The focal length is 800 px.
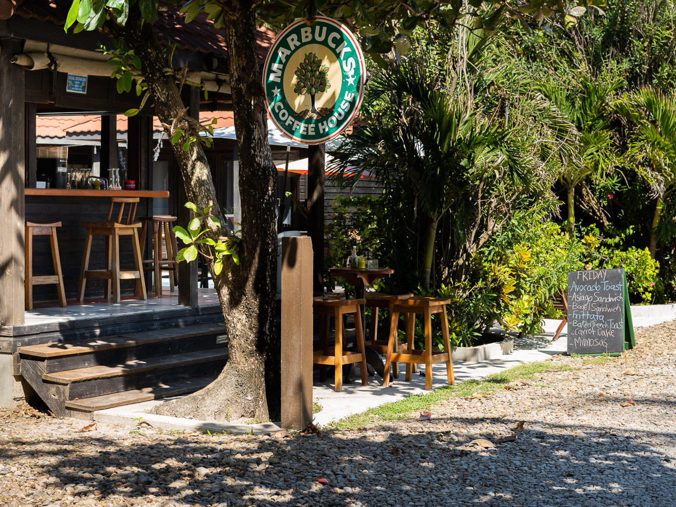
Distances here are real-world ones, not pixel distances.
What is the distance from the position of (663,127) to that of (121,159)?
9.17 metres

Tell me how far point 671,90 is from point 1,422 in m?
10.4

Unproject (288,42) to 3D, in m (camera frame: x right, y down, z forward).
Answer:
(-0.32, -1.34, 5.09)

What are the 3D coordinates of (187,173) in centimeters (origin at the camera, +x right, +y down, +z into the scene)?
(-109, -58, 579)

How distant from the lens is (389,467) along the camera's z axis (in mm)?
4756

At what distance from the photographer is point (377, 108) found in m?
8.43

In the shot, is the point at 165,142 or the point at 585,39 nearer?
the point at 585,39

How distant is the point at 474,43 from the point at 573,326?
3.27 m

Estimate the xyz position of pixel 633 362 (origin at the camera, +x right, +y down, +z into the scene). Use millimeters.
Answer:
(3094, 1146, 8483)

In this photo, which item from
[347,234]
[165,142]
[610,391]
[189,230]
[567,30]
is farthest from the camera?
[165,142]

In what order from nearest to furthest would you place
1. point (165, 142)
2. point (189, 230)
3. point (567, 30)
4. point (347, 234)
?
1. point (189, 230)
2. point (347, 234)
3. point (567, 30)
4. point (165, 142)

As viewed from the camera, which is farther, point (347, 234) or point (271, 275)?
point (347, 234)

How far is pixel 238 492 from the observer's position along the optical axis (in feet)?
13.9

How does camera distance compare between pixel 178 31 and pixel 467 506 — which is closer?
pixel 467 506

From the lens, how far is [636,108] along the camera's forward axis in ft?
37.8

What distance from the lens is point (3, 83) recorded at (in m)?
6.37

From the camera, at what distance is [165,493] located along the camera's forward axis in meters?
4.20

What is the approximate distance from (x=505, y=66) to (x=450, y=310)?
105 inches

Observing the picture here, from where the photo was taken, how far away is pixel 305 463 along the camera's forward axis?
15.7ft

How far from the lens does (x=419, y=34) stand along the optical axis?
8.58m

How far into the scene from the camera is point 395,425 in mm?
5791

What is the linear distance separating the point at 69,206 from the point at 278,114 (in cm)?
453

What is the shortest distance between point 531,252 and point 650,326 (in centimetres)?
298
